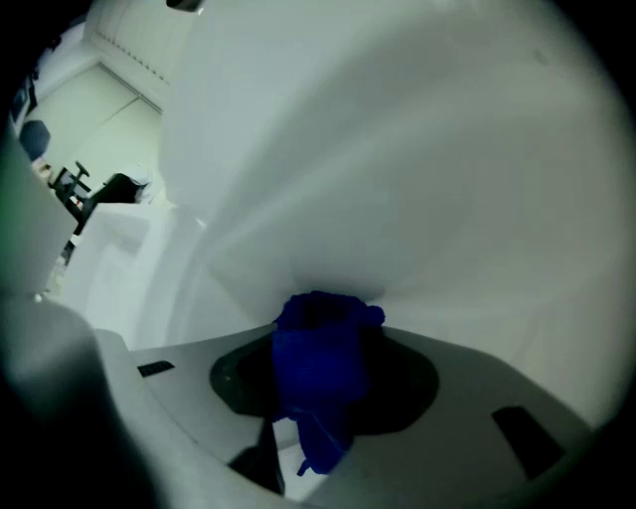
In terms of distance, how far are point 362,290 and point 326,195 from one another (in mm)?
71

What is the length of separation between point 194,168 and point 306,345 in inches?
6.34

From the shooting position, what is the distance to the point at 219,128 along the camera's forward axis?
8.6 centimetres

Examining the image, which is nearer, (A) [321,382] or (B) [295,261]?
(A) [321,382]

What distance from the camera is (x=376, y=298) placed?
107 millimetres

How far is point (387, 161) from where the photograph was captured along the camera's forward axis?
76 mm

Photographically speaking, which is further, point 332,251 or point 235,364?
point 332,251

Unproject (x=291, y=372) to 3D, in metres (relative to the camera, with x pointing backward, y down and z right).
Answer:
(-0.055, 0.053, -0.013)

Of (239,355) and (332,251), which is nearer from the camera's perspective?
(239,355)

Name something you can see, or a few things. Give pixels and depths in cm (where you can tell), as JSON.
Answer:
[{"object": "pale inner wall", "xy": [417, 199]}, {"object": "crumpled deep-blue cloth", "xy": [318, 362], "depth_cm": 5.6}]

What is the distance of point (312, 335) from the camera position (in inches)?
2.54

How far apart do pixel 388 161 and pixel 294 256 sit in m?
0.085

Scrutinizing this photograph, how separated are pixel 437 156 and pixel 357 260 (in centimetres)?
8.5

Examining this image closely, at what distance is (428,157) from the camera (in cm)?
7.0

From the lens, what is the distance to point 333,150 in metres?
0.082

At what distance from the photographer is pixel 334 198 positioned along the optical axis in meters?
0.090

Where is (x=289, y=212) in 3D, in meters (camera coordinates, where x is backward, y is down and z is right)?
(-0.098, -0.027, -0.022)

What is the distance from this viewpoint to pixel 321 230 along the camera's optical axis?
0.098m
